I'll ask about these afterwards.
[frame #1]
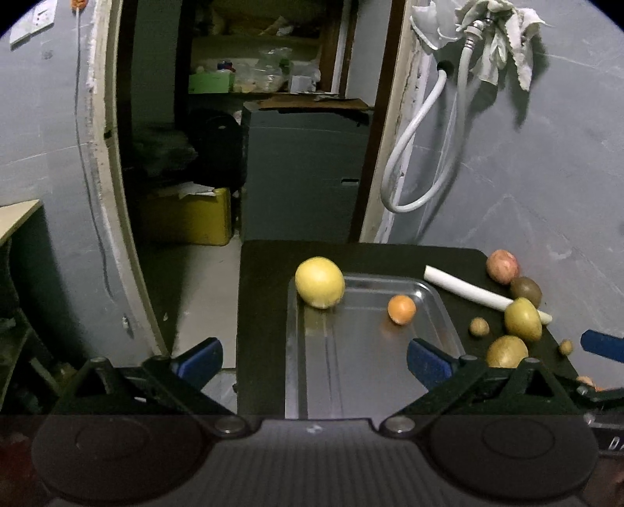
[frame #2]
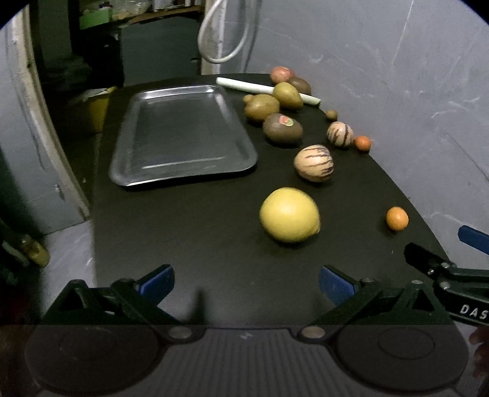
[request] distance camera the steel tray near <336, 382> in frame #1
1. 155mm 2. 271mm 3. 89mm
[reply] 2
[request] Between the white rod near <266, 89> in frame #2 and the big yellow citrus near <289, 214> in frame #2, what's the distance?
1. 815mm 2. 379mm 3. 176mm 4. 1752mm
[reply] 2
